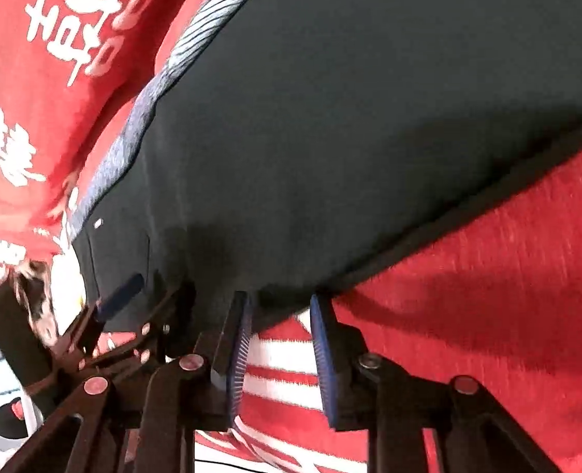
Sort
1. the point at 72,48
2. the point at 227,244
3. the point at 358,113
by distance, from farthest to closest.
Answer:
the point at 72,48 > the point at 227,244 > the point at 358,113

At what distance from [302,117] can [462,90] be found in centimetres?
6.9

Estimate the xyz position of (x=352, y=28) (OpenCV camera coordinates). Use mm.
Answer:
(27, -86, 111)

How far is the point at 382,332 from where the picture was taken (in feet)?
0.413

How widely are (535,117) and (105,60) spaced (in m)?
0.407

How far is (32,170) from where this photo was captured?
1.472ft

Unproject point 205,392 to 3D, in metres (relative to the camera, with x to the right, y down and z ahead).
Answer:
(-0.022, 0.042, 0.075)

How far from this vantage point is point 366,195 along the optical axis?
0.120m

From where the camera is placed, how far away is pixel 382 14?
10.1 centimetres

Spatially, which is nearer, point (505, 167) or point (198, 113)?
point (505, 167)

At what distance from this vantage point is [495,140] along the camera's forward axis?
8.7 centimetres

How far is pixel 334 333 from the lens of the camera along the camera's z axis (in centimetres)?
9.8

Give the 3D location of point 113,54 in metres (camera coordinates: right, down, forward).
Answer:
(-0.209, -0.213, 0.289)

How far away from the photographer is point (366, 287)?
0.129 meters

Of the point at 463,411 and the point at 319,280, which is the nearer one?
the point at 463,411

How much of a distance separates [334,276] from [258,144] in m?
0.072

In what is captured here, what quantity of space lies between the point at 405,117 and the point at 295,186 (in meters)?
0.056

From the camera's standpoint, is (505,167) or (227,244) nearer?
(505,167)

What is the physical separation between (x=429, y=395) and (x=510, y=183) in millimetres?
70

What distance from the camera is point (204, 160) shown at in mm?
179

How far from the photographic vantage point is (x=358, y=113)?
0.116 metres

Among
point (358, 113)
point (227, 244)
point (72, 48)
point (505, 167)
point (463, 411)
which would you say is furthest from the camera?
point (72, 48)

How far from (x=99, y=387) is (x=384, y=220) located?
0.111 m
